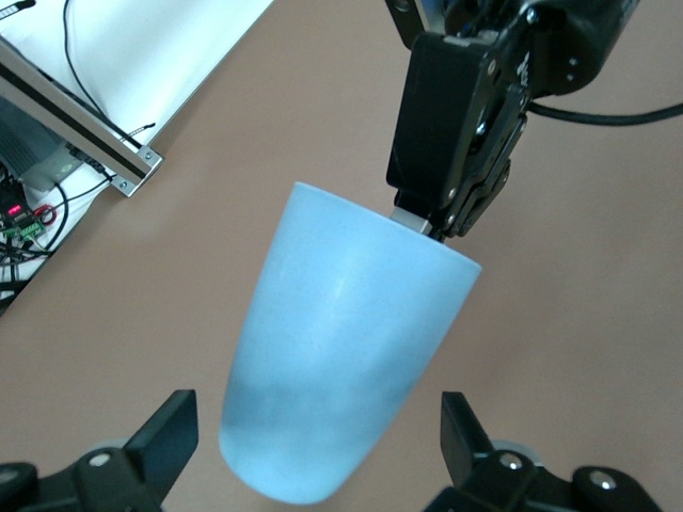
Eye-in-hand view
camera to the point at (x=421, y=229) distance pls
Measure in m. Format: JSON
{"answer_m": 0.221}
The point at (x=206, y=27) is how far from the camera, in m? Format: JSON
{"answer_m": 0.687}
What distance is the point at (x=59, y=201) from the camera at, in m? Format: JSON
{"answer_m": 0.644}
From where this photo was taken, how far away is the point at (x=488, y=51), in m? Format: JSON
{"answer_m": 0.179}
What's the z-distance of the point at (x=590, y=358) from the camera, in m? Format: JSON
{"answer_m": 0.567}
